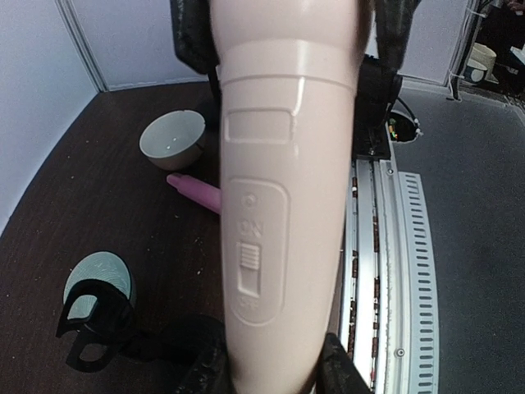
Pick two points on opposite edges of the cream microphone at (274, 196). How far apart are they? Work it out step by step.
True size ≈ 3.0 cm
Opposite edges: (221, 197), (345, 195)
Size in the image = sqrt((345 - 221)^2 + (197 - 195)^2) = 124 px
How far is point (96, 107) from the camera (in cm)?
64.0
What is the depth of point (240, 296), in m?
0.067
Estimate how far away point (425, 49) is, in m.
0.509
